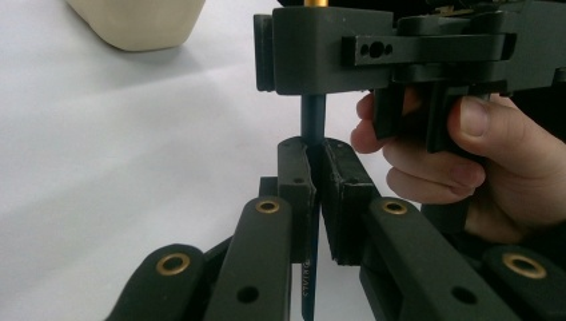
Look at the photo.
Which is farther out, the spot at (224, 154) or the spot at (350, 39)? Reply in plain English.
Answer:
I'd go with the spot at (224, 154).
Can you tell me whether the spot at (190, 92) or the spot at (280, 224) is closer to the camera? Reply in plain English.
Answer:
The spot at (280, 224) is the nearer one.
In terms of distance to the camera, which is greater: the spot at (357, 193) or the spot at (429, 211)? Reply in plain English.
Answer:
The spot at (429, 211) is more distant.
Camera-to-spot at (234, 178) range in centimetres? Reply in plain English.
Answer:
It's about 21.6 centimetres away.
Let me check the distance from the spot at (280, 224) to the spot at (429, 211). In centimetres, please. Reply in plain English.
Answer:
That's roughly 14.5 centimetres.
